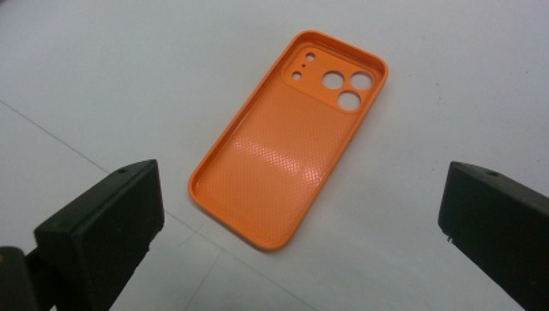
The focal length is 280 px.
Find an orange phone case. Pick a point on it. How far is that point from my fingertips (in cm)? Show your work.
Where the fingertips would meet: pixel (296, 171), depth: about 11.2 cm
Orange phone case: pixel (291, 134), depth: about 19.8 cm
Ahead = object depth - fingertip depth = 19.8 - 11.2 = 8.6 cm
Right of the fingertips: about 0.4 cm
Down from the fingertips: about -2.1 cm
Total distance = sqrt(ahead^2 + right^2 + down^2) = sqrt(8.6^2 + 0.4^2 + (-2.1)^2) = 8.9 cm
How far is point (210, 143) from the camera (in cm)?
20.2
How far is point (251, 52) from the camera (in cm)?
23.0
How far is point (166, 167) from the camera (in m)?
0.198
